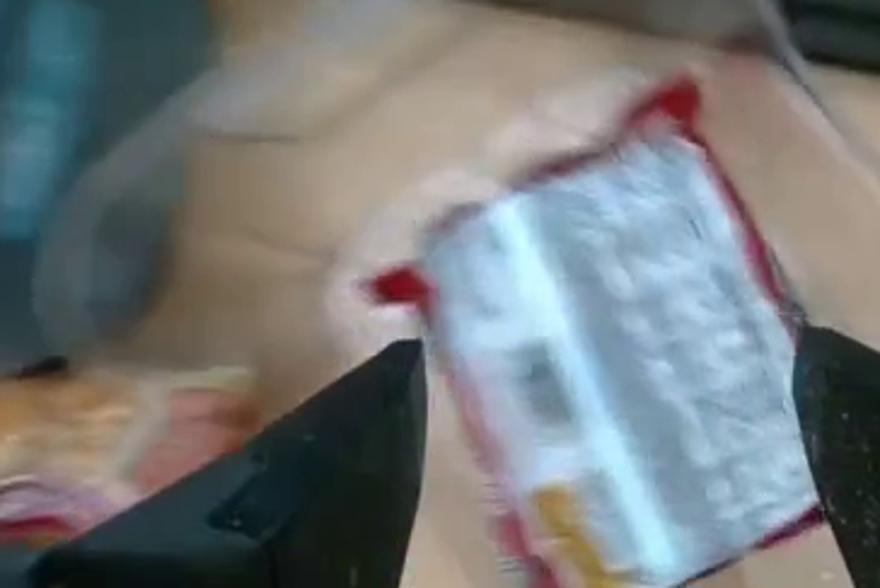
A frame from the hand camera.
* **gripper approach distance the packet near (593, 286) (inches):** 4
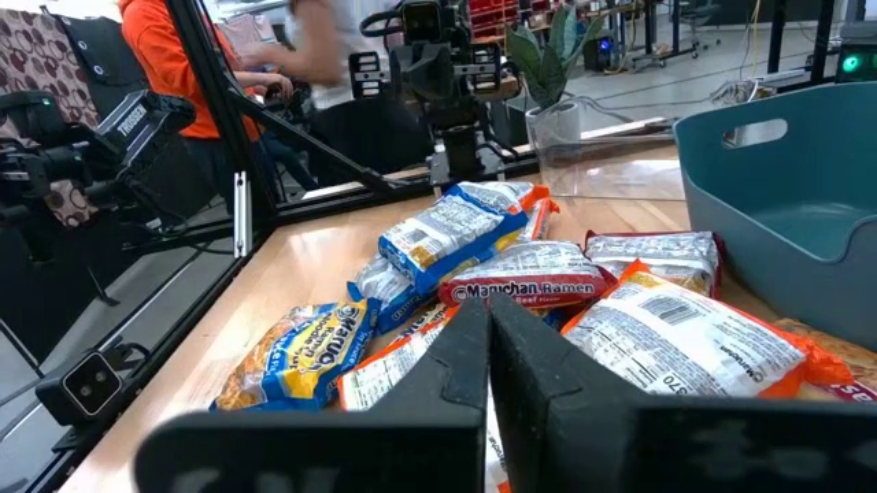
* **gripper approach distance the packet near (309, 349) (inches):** 8
